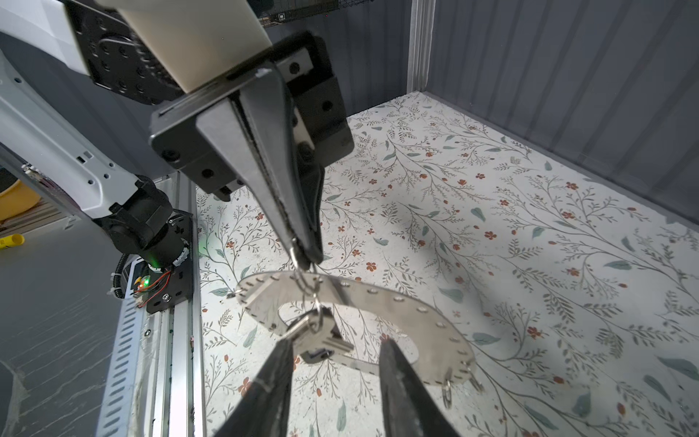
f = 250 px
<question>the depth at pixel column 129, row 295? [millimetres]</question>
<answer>429mm</answer>
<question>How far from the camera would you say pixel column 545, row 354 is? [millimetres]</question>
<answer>286mm</answer>
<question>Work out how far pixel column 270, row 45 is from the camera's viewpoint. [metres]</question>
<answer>0.131m</answer>
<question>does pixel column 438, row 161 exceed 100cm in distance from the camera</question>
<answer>no</answer>
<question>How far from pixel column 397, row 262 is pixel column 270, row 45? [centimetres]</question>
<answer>33.5cm</answer>
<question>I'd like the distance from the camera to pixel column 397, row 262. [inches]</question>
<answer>15.5in</answer>
